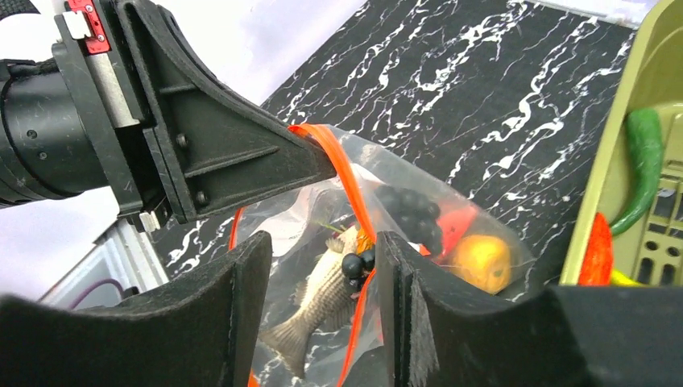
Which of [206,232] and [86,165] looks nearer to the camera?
[86,165]

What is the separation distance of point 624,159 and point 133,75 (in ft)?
1.461

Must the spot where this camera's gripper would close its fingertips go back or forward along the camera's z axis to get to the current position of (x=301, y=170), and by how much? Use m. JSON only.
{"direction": "forward", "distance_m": 0.040}

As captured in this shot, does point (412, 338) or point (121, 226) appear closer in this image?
point (412, 338)

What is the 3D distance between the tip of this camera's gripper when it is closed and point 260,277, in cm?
3.0

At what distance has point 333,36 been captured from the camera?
2.205 feet

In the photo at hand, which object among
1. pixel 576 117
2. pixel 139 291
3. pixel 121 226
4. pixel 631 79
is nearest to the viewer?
pixel 631 79

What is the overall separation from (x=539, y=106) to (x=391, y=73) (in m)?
0.231

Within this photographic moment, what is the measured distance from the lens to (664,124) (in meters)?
0.369

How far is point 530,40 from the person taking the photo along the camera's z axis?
1.658ft

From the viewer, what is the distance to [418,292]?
0.084 meters

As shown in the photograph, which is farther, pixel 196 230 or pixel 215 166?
pixel 196 230

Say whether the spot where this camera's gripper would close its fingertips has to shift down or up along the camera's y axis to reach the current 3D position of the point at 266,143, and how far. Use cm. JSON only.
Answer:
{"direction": "up", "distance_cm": 4.5}

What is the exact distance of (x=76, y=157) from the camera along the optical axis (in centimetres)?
15.4

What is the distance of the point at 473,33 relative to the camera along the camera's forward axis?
0.549m

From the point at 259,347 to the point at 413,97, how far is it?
16.42 inches

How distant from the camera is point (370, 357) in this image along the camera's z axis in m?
0.396

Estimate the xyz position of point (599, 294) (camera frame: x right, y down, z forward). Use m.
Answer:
(0.025, 0.009, 0.034)

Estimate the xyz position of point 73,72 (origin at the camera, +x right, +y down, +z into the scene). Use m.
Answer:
(-0.103, -0.048, 0.132)

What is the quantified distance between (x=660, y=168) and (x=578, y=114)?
0.121m

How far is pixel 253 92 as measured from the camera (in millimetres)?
666

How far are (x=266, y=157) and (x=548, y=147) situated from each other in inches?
15.13

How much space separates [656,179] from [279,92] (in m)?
0.563

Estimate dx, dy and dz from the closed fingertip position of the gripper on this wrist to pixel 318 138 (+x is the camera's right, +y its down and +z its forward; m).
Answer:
(-0.004, -0.049, 0.040)

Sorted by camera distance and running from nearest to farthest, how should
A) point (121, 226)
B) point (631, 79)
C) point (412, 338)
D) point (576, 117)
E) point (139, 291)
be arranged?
point (412, 338), point (631, 79), point (576, 117), point (139, 291), point (121, 226)

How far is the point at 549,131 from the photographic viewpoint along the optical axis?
17.18 inches

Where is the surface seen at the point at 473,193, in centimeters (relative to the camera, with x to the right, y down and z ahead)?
(16.5, -0.4, 43.6)
